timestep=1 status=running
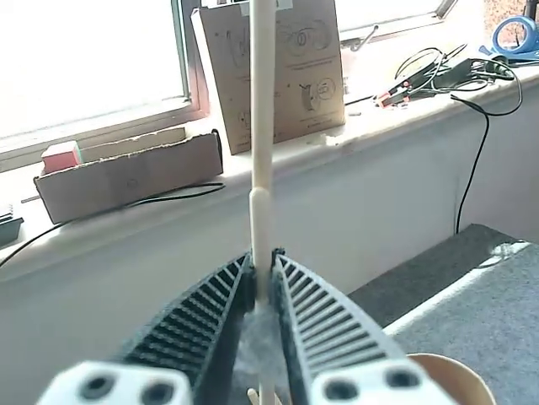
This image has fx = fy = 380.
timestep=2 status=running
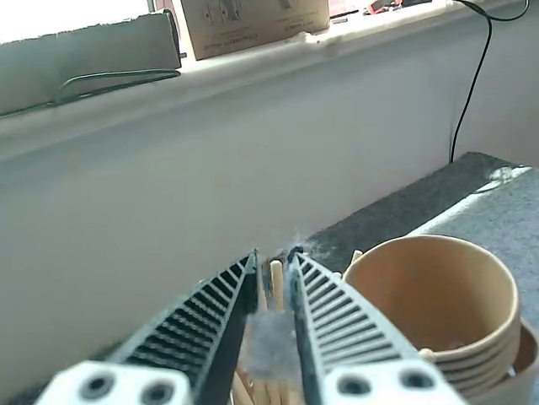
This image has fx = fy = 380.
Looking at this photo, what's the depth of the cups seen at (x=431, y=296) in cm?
I'd estimate 21.1 cm.

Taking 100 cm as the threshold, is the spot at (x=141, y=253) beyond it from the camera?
no

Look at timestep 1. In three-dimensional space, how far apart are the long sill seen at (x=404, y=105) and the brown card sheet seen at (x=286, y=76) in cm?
Approximately 22.6 cm.

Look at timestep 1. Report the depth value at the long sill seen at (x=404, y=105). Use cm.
Estimated at 61.3 cm.

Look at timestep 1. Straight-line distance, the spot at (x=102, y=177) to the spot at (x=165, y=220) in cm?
About 7.9 cm, straight-line.

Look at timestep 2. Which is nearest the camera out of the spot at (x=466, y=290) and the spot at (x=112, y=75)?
Going with the spot at (x=466, y=290).

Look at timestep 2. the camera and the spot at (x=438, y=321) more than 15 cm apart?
yes

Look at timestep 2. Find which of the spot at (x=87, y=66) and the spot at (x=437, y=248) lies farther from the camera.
The spot at (x=87, y=66), I'd say.

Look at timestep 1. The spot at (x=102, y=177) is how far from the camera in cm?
Maybe 37.6 cm.

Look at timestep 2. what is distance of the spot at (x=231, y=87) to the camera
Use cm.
Its depth is about 39.5 cm.

